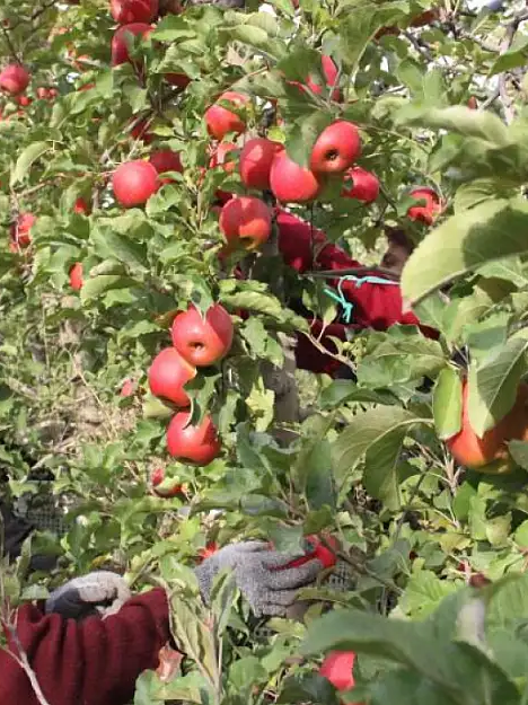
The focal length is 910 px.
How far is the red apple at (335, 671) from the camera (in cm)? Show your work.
Edge pixels: (339, 650), (338, 691)
Real span ≈ 3.9 cm
Apparent span = √((339 − 338)² + (691 − 650)²) = 41 px
Distance = focal length × real span / apparent span = 910 × 3.9 / 41 = 86.6 cm
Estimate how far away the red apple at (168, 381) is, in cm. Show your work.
Edge pixels: (172, 347), (173, 407)
Real span ≈ 10.7 cm
Apparent span = √((173 − 172)² + (407 − 347)²) = 60 px
Distance = focal length × real span / apparent span = 910 × 10.7 / 60 = 162.3 cm
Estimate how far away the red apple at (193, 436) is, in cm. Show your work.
Edge pixels: (165, 440), (219, 440)
Real span ≈ 10.2 cm
Apparent span = 219 − 165 = 54 px
Distance = focal length × real span / apparent span = 910 × 10.2 / 54 = 171.9 cm
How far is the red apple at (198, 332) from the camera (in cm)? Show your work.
Edge pixels: (170, 334), (233, 334)
Real span ≈ 10.6 cm
Apparent span = 233 − 170 = 63 px
Distance = focal length × real span / apparent span = 910 × 10.6 / 63 = 153.1 cm
